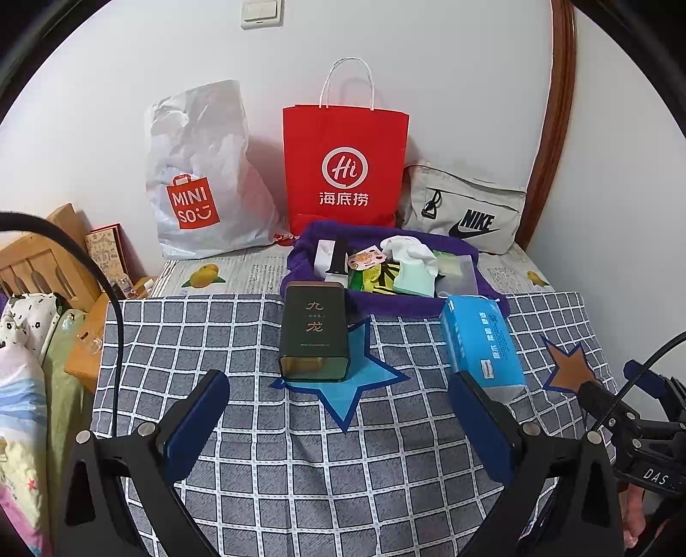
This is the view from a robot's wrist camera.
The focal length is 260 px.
measured depth of the Miniso plastic bag at (197, 180):
34.9 centimetres
far object the dark green tin vs the red paper bag at (345, 167):
the red paper bag
which nearer the purple cloth bin vs the grey Nike bag at (465, 212):
the purple cloth bin
depth of the blue tissue pack:
30.1 centimetres
true width of the dark green tin:
7.9 centimetres
true length of the dark green tin:
13.3 centimetres
the blue tissue pack at (482, 345) to the red paper bag at (345, 167) dist:
38.3 centimetres
